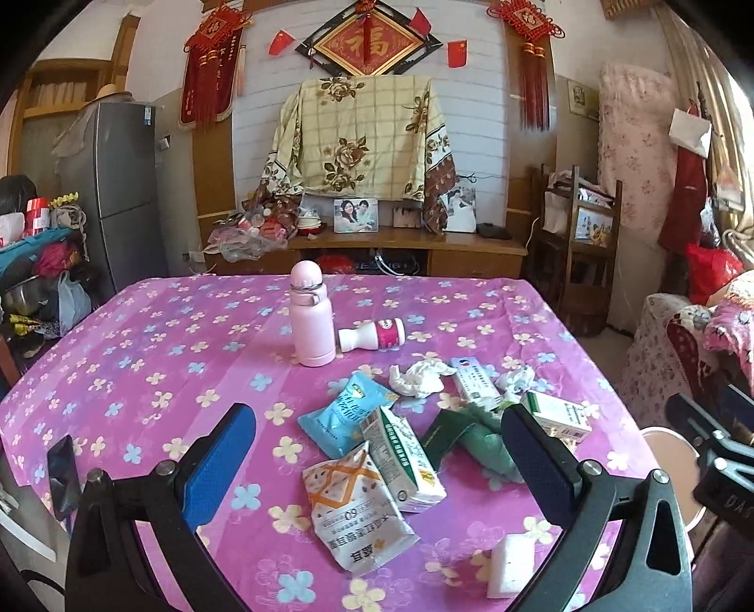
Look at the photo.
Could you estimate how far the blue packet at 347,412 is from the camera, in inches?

13.7 inches

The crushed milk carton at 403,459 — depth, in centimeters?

25.0 centimeters

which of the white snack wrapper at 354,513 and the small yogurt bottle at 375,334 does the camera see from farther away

the small yogurt bottle

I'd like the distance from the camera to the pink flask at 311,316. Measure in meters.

0.421 meters

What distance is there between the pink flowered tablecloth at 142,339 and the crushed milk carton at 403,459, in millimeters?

652 millimeters

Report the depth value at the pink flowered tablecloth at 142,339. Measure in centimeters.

52.4 centimeters

